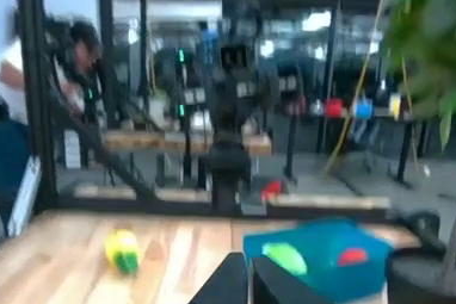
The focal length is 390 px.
**Suppose the blue tupperware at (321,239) and a cup placed at the exact middle of the image trade positions. Which way does the blue tupperware travel, left or right?
[1] right [2] left**
2

**Sorting the image centre and the blue tupperware by x ascending, which comes first, the object or the centre?
[1] the centre [2] the object**
1

